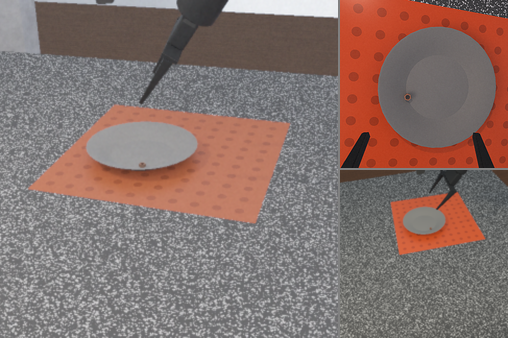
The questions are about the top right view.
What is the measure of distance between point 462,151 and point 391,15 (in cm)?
24.9

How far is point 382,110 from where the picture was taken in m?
0.241

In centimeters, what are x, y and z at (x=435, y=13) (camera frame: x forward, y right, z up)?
(26.5, 1.8, 11.0)

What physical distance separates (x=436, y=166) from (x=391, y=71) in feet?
0.569

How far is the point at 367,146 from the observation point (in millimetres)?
263

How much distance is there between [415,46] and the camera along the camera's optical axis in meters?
0.250

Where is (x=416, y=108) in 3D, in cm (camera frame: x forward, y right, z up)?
(26.6, -1.2, -3.9)

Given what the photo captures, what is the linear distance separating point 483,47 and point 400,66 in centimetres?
14.4

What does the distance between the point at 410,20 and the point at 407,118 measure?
0.151 meters

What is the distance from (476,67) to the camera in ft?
0.882

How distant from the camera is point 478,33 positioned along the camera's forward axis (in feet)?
0.912

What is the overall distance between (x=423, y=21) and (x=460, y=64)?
90 millimetres

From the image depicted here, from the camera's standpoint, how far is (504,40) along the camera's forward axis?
286mm

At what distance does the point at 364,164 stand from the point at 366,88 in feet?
0.380

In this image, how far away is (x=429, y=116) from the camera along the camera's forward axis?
270mm

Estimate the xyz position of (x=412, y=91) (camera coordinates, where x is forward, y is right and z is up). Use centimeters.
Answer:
(26.4, -1.7, -1.1)

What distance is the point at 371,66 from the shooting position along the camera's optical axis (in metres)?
0.256

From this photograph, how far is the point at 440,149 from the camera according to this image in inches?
11.06
